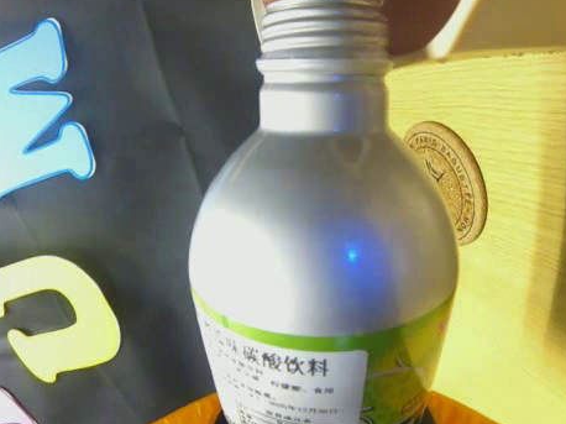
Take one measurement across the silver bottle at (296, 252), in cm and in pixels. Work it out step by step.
Actual span ≈ 5.9 cm
Endpoints: (194, 228), (455, 290)
Span in the image = √((455 - 194)² + (290 - 228)²) = 268 px
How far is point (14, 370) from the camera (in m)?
0.664
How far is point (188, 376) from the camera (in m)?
0.774
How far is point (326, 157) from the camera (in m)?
0.078
